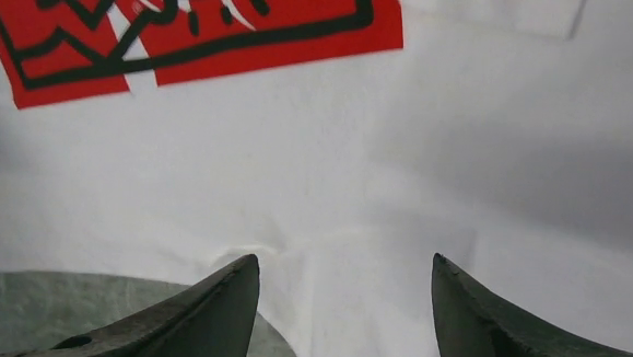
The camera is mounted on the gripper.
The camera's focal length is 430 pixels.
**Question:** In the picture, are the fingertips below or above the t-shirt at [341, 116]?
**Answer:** below

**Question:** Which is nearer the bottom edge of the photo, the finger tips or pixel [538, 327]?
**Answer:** pixel [538, 327]

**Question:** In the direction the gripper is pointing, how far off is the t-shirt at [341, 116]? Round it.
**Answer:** 3 inches

